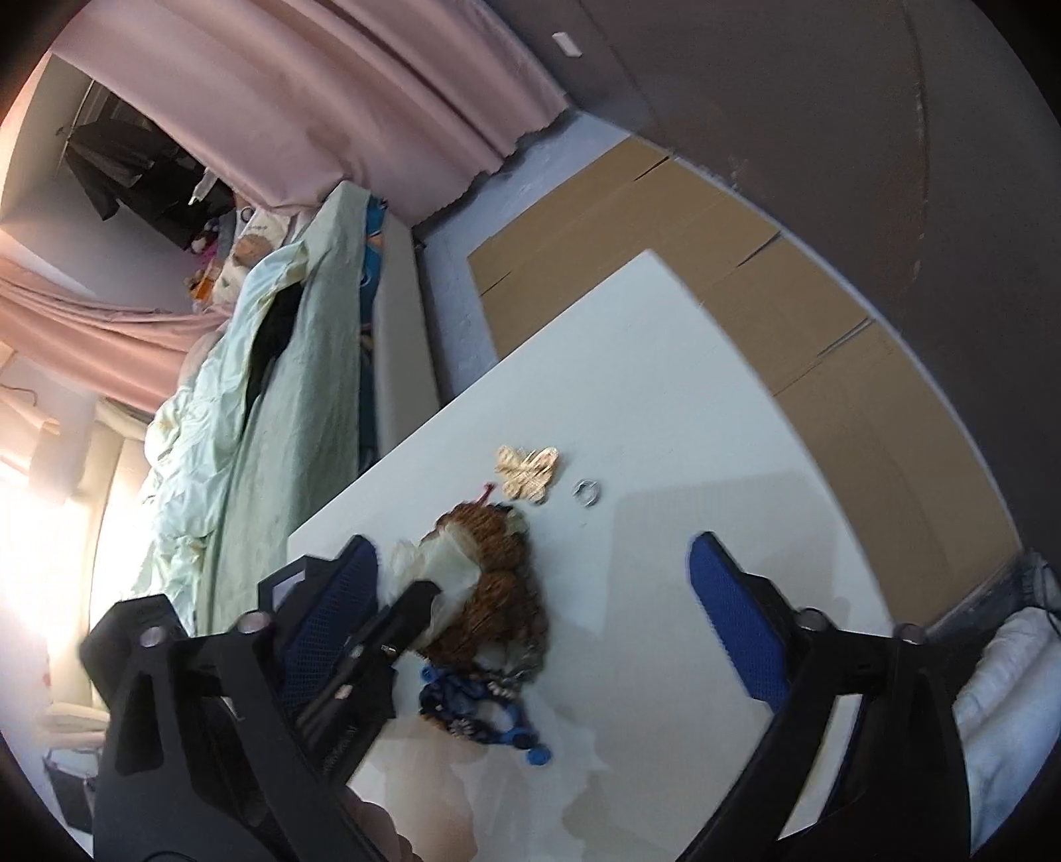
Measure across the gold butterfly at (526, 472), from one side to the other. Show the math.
Real size ≈ 2.5 cm
Edges: (526, 499), (527, 453)
Size in pixels = √((527 − 526)² + (499 − 453)²) = 46 px
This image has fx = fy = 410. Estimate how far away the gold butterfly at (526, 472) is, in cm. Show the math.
Depth = focal length × real size ÷ size in pixels = 410 × 2.5 ÷ 46 = 22.3 cm
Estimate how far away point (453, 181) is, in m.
1.351
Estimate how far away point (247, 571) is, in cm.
44.6
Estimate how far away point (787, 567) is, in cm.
12.8
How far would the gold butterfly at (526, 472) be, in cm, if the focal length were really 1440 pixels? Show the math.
Depth = focal length × real size ÷ size in pixels = 1440 × 2.5 ÷ 46 = 78.3 cm
